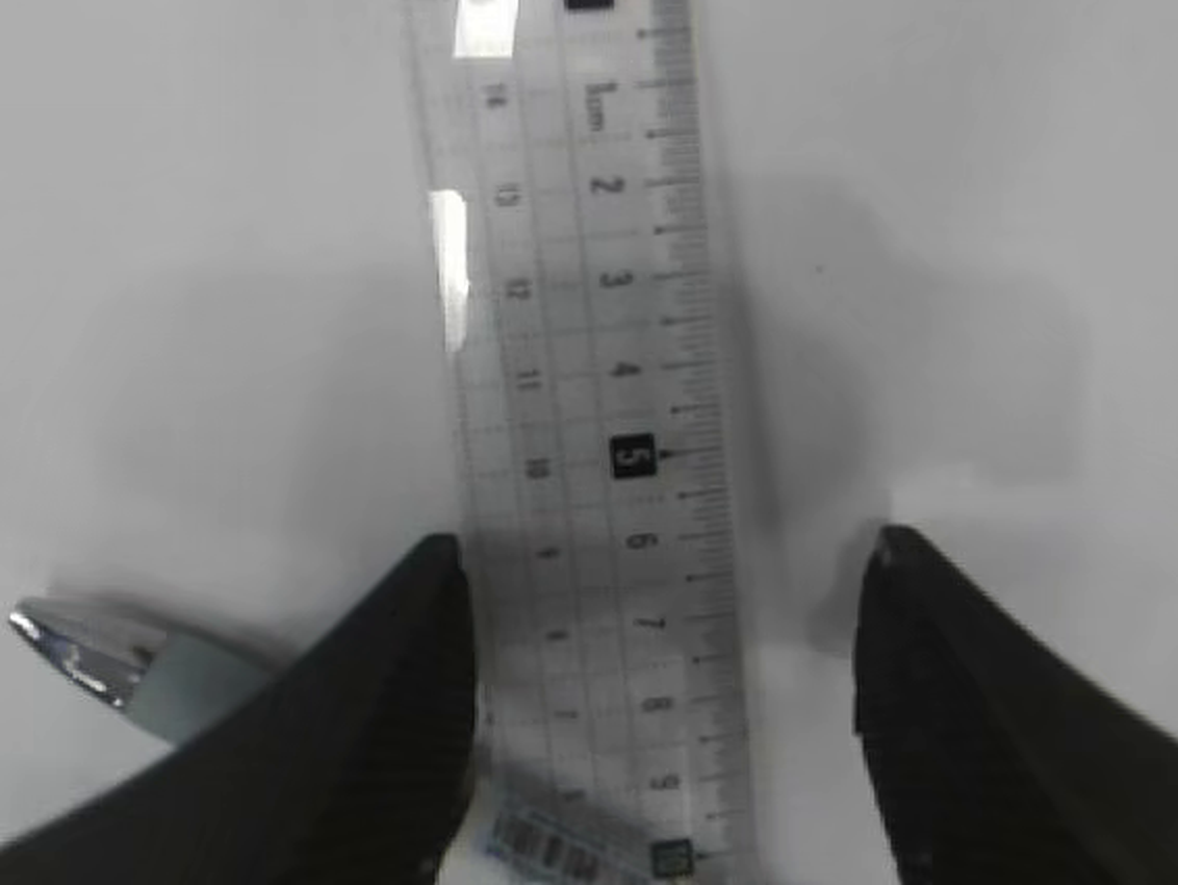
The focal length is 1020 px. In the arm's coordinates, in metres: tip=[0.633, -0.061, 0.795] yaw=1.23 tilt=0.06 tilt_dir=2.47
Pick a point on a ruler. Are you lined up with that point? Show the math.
Ruler: pixel (548, 40)
Where the gripper would land: (660, 546)
Gap right in the picture ≈ -0.011 m
Gap up in the picture ≈ 0.059 m
Picture right, in the arm's axes = (cos(yaw), sin(yaw)) = (cos(1.23), sin(1.23)) = (0.334, 0.942)
Picture up, in the arm's axes = (-sin(yaw), cos(yaw)) = (-0.942, 0.334)
Move = gap right · picture right + gap up · picture up = -0.011 · (0.334, 0.942) + 0.059 · (-0.942, 0.334) = (-0.059, 0.009) m
New position = tip + move = (0.633, -0.061) + (-0.059, 0.009) = (0.574, -0.052) m
Length of the move = √((-0.059)² + 0.009²) = 0.060 m
Lined up (within 0.02 m)? 0.060 ≥ 0.02, so no
